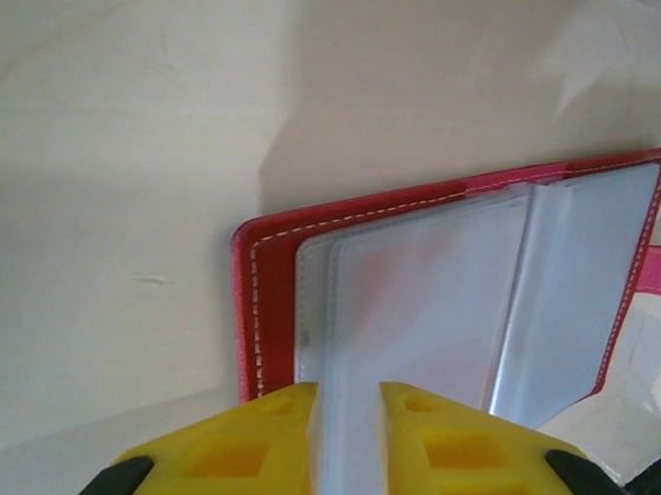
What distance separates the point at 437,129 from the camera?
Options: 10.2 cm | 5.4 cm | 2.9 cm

10.2 cm

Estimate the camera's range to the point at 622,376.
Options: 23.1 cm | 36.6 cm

23.1 cm

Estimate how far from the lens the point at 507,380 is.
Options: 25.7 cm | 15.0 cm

15.0 cm

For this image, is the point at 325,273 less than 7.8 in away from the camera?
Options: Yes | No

Yes

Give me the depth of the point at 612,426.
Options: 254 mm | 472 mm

254 mm

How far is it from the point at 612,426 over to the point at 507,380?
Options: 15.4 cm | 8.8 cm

15.4 cm

